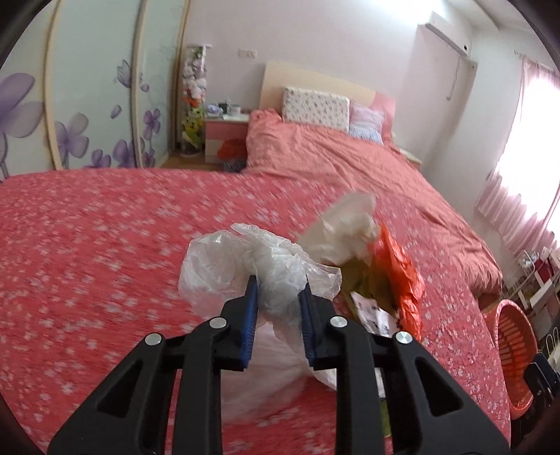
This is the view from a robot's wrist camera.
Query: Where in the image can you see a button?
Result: no button visible
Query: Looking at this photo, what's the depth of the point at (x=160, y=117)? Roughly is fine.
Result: 5 ft
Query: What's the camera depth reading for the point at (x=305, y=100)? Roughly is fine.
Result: 6 ft
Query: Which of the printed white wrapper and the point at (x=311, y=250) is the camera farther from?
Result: the point at (x=311, y=250)
